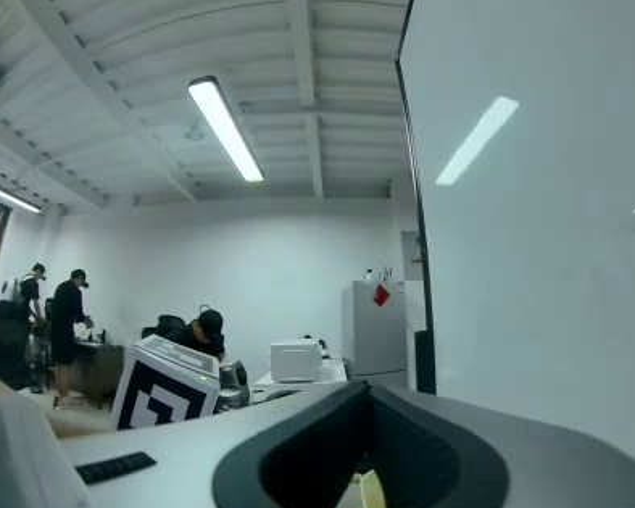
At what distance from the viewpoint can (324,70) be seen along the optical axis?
1.515m

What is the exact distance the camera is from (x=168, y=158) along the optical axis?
98.27 inches

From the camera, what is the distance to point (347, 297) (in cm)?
228.5

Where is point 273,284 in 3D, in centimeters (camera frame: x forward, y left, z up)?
(272.1, 49.5, -33.5)

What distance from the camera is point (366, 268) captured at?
263.9cm

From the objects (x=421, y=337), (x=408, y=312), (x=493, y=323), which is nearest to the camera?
(x=493, y=323)

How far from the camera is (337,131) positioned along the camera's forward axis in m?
2.125

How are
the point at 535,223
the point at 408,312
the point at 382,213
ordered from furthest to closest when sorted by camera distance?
the point at 382,213 → the point at 408,312 → the point at 535,223

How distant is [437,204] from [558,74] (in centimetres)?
20.4

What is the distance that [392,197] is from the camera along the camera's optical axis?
2685mm

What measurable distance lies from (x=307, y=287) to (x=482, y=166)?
254.6cm

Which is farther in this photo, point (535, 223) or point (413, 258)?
point (413, 258)

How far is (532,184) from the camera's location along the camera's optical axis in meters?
0.118

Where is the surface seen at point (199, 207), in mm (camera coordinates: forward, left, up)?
(3075, 1528, 596)

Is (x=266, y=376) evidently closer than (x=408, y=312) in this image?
Yes

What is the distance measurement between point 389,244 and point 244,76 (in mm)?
2117

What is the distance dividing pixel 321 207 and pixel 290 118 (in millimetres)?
1121

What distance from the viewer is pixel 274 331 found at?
8.513 feet

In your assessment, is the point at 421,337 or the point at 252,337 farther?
the point at 252,337

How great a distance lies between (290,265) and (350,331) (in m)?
1.054

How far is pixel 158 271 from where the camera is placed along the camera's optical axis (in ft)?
9.579

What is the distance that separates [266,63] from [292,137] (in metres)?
0.802

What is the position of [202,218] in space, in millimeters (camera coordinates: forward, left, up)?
(3027, 1454, 444)
